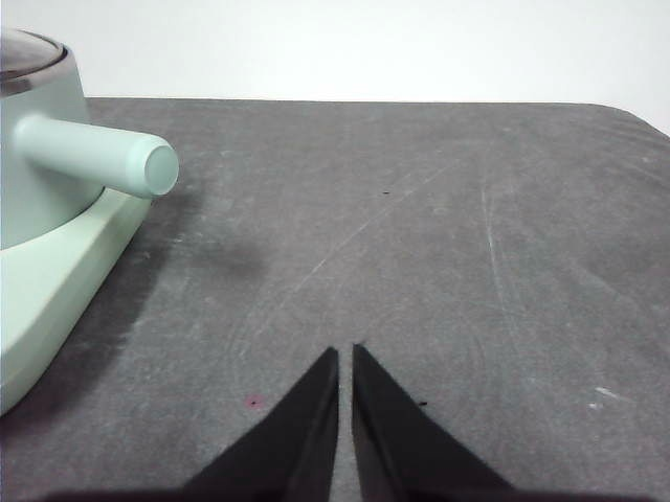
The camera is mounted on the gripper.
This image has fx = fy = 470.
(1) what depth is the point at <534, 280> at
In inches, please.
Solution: 13.5
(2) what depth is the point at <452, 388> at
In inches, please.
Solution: 10.3
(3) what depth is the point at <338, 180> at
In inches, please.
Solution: 18.6
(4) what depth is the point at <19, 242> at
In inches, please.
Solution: 10.5
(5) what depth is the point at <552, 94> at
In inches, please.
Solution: 26.7
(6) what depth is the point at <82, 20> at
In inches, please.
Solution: 24.6
